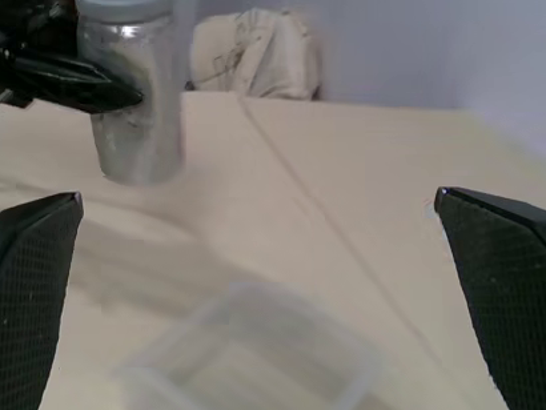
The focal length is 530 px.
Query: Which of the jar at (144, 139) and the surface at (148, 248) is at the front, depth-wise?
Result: The jar at (144, 139).
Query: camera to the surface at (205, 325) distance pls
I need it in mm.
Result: ~332 millimeters.
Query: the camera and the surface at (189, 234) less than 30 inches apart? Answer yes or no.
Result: Yes.
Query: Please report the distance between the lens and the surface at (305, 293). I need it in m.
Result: ~0.385 meters.
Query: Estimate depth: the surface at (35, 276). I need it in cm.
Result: ~7.6 centimeters.
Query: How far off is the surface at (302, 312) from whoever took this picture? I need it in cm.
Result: ~36.4 centimeters.
